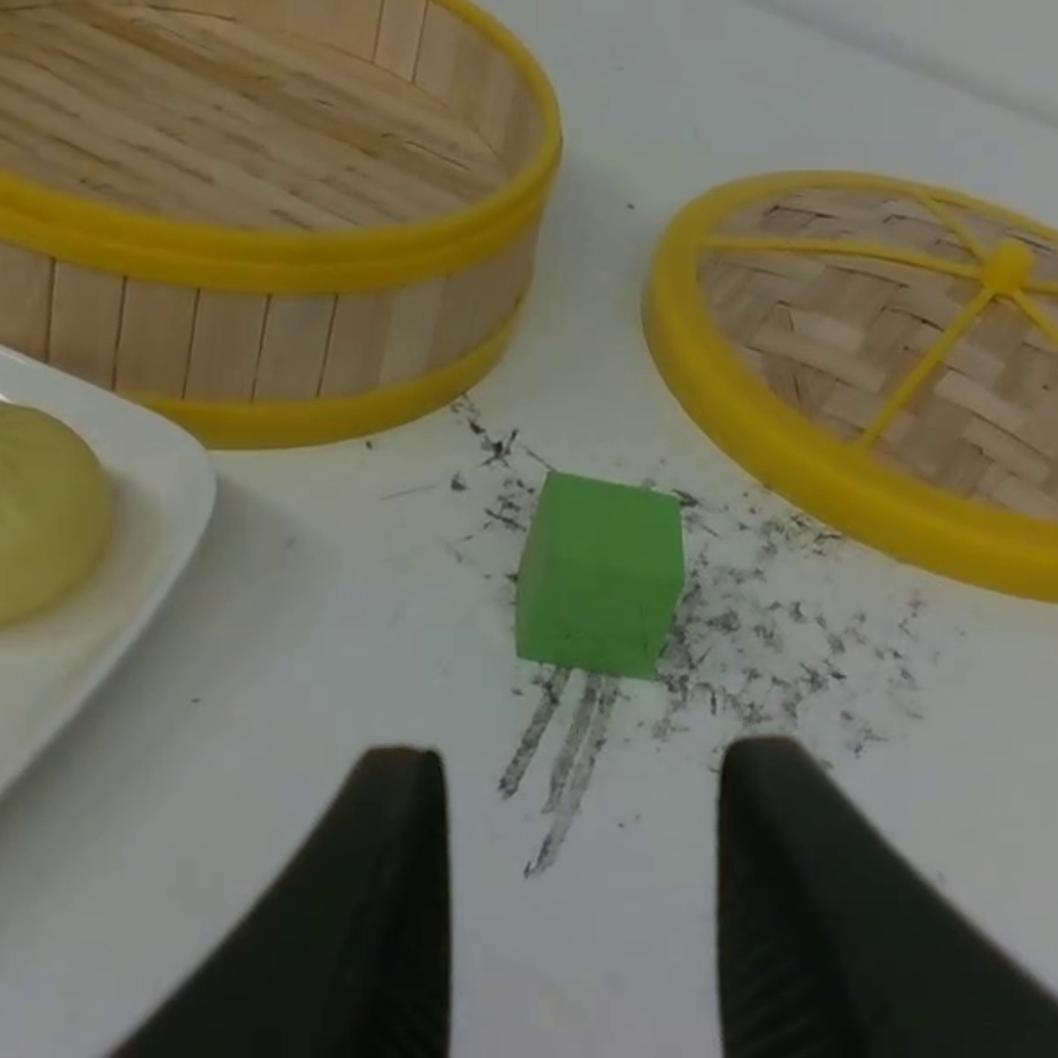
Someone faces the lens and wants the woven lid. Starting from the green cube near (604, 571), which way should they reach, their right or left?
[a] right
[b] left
b
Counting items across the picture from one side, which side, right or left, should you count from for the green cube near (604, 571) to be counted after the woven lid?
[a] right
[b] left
a
